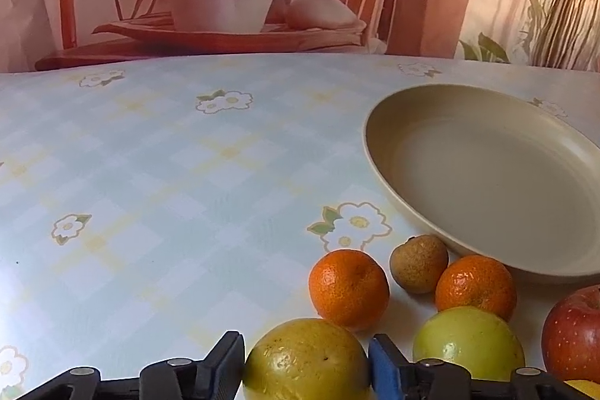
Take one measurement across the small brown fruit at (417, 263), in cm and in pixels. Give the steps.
True size ≈ 2.9 cm
Edge pixels: (404, 289), (432, 235)
Apparent size = √((432 - 404)² + (289 - 235)²) = 61 px
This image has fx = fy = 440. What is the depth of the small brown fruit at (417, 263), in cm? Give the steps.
Distance = focal length · true size / apparent size = 440 · 2.9 / 61 = 20.9 cm
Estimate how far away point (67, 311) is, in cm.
19.4
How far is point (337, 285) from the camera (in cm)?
17.9
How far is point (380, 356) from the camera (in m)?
0.127
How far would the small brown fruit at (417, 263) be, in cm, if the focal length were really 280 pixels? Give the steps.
Distance = focal length · true size / apparent size = 280 · 2.9 / 61 = 13.3 cm
